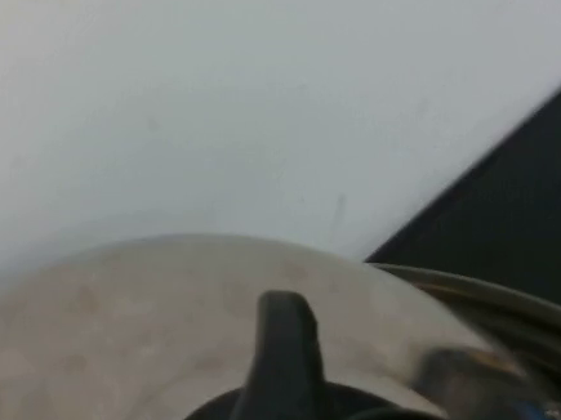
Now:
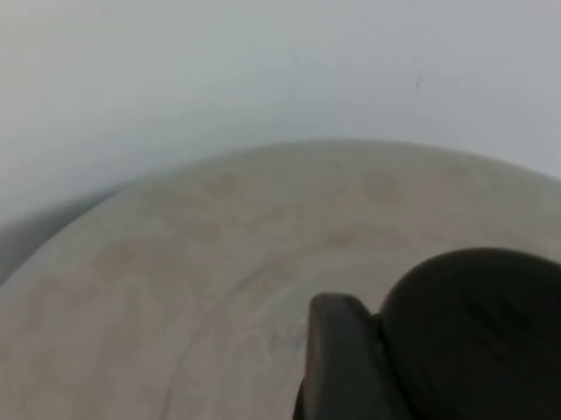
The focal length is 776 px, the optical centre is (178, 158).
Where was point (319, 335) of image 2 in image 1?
on the gripper
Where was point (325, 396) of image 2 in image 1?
on the gripper
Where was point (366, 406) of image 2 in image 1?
on the gripper
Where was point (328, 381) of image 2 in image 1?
on the gripper
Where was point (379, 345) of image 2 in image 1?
on the gripper
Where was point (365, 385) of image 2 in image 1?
on the gripper
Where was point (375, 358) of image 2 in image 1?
on the gripper
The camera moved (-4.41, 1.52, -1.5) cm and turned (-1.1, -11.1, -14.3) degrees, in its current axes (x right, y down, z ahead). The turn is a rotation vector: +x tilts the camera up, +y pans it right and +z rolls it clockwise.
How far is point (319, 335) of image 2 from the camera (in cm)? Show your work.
Match in image 1: it moves with the camera, so can't triangulate
Depth ≈ 9.8 cm
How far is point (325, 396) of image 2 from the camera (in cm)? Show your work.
Match in image 1: it moves with the camera, so can't triangulate
Depth ≈ 8.1 cm
